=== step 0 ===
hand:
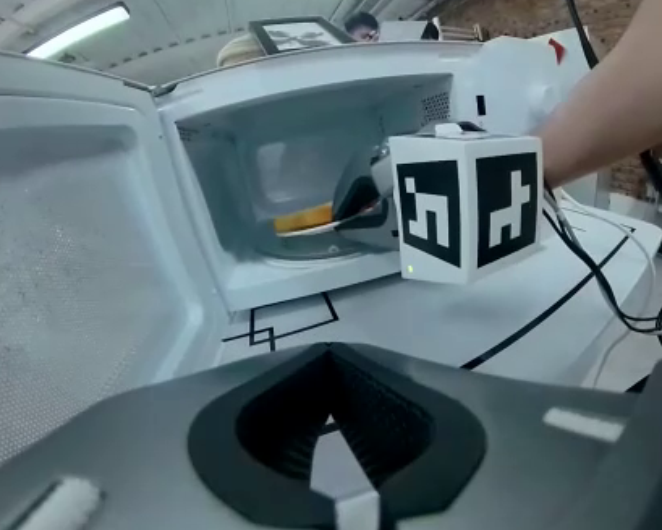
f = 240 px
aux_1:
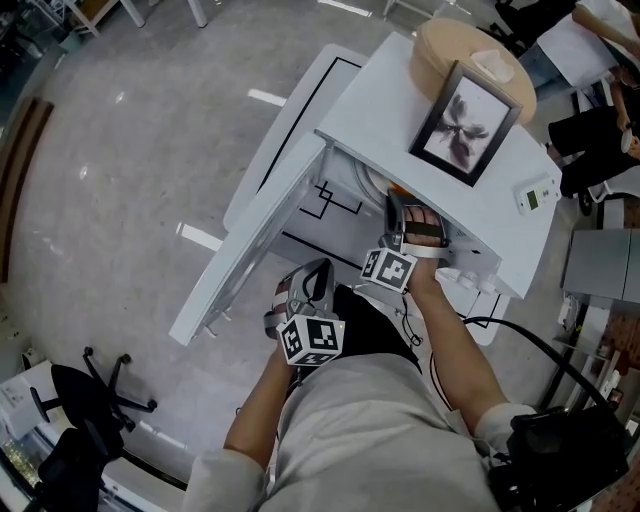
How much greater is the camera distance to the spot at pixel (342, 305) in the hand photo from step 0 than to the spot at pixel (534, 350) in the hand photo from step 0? 4.6 in
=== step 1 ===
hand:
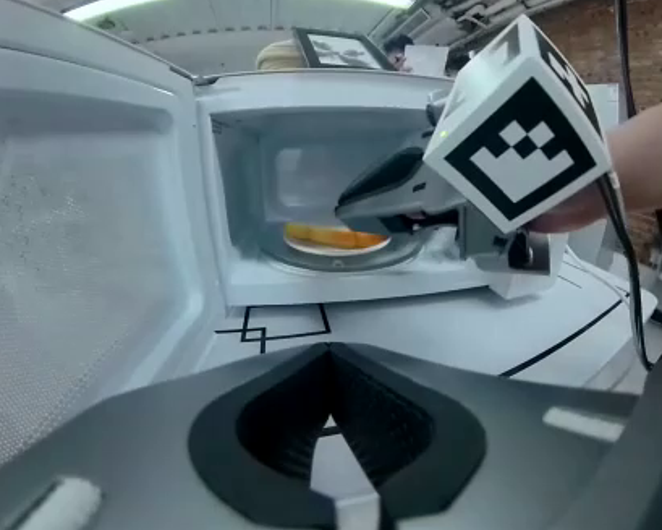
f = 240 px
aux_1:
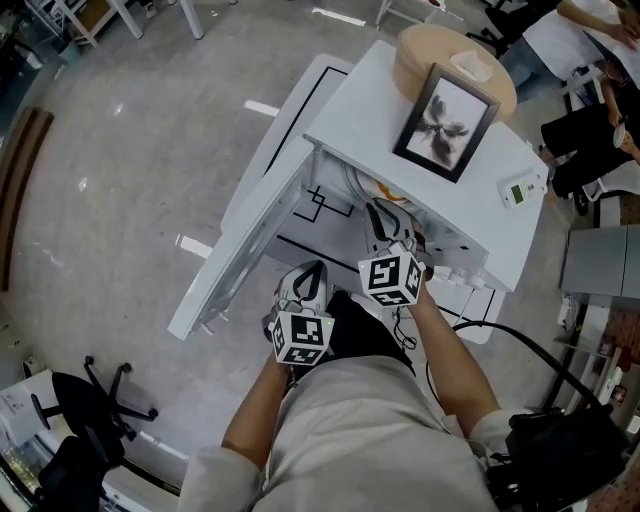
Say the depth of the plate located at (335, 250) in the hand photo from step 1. 11.8 in
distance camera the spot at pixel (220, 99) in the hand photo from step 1 7.1 in
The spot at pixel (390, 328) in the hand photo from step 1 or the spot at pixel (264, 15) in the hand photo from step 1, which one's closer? the spot at pixel (390, 328) in the hand photo from step 1
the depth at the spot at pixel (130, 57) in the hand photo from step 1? 3.4 in
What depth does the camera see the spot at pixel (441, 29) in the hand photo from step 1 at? 76.5 in
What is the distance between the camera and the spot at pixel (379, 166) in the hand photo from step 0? 7.5 in
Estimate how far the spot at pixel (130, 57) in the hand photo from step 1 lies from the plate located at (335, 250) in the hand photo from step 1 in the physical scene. 10.5 in
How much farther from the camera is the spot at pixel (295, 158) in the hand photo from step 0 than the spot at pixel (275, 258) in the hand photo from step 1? 5.7 in
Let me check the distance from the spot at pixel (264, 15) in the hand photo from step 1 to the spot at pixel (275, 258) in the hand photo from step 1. 141.4 in
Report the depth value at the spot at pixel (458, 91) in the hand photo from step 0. 7.8 in
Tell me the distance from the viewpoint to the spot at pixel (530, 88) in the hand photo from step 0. 7.0 in
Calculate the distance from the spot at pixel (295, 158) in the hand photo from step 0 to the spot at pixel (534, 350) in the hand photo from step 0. 18.6 in
